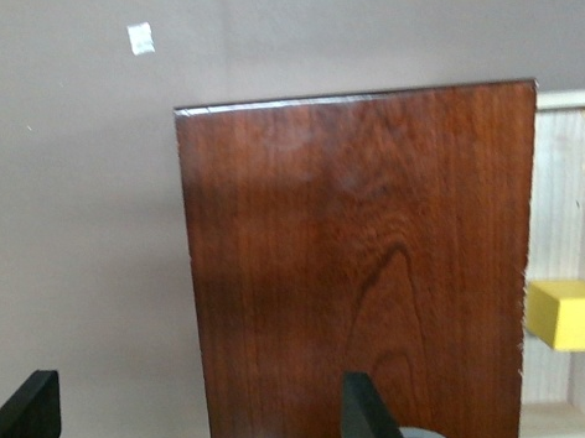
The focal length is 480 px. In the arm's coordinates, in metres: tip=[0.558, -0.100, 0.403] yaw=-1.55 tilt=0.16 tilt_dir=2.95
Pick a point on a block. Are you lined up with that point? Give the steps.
Block: pixel (570, 314)
Going straight down, the gripper lands at: (226, 220)
Gap right in the picture ~ 0.296 m
Gap up in the picture ~ -0.101 m
Picture right, in the arm's axes = (cos(yaw), sin(yaw)) = (cos(-1.55), sin(-1.55)) = (0.021, -1.000)
Picture up, in the arm's axes = (-sin(yaw), cos(yaw)) = (1.000, 0.021)
Move = gap right * picture right + gap up * picture up = 0.296 * (0.021, -1.000) + (-0.101) * (1.000, 0.021) = (-0.095, -0.298) m
Target = tip + move = (0.558, -0.100) + (-0.095, -0.298) = (0.463, -0.398) m
Distance to move = sqrt((-0.095)**2 + (-0.298)**2) = 0.313 m
Lined up (within 0.02 m)? 0.313 >= 0.02, so no
